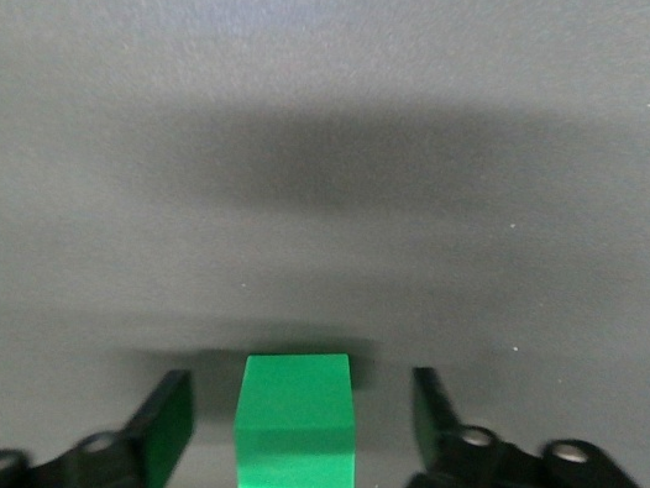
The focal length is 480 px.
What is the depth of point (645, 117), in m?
0.138
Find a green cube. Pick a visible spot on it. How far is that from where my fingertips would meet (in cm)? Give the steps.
Where the fingertips would meet: at (303, 408), depth ≈ 16.4 cm
Green cube: at (295, 413), depth ≈ 13.6 cm
Ahead = object depth − fingertip depth = 13.6 − 16.4 = -2.8 cm
Right of the fingertips ≈ 0.0 cm
Down from the fingertips ≈ -0.9 cm
Straight-line distance = √(ahead² + right² + down²) = √((-2.8)² + 0.0² + (-0.9)²) = 2.9 cm
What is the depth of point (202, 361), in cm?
16.2
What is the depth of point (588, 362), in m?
0.167
